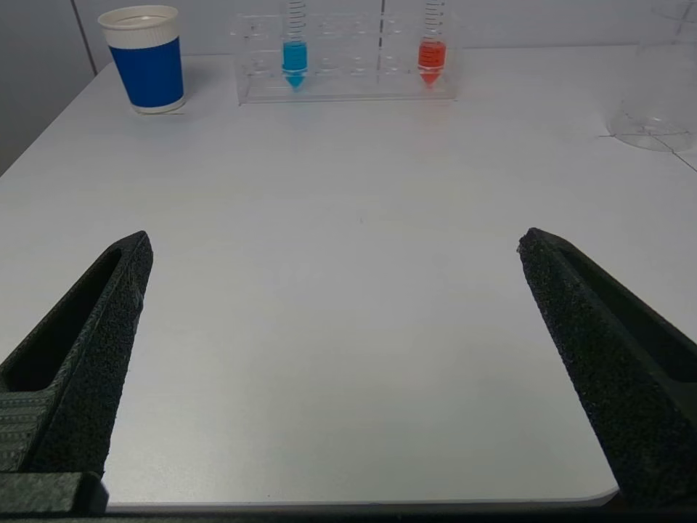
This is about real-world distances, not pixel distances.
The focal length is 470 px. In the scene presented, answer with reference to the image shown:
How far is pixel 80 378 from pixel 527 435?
21.7 centimetres

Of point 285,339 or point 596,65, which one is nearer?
point 285,339

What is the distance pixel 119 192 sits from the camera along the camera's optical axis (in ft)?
1.240

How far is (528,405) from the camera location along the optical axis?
0.813ft

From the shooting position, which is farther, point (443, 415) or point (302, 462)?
point (443, 415)

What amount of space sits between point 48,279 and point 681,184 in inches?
19.33

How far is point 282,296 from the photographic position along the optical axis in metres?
0.297

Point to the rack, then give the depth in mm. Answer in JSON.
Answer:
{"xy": [346, 90], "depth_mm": 526}

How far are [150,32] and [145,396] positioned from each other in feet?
1.180

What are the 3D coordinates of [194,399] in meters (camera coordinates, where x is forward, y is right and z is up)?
(0.241, -0.081, -0.073)

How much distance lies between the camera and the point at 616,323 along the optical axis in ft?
0.297

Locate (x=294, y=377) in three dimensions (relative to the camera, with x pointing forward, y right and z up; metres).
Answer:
(0.254, -0.030, -0.063)

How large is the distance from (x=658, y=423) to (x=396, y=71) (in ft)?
1.690

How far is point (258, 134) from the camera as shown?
457 millimetres

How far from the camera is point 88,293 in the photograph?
0.292 feet

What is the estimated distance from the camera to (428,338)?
27.7 centimetres

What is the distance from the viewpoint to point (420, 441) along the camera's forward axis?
0.757 feet

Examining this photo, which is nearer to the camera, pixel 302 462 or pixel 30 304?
pixel 302 462
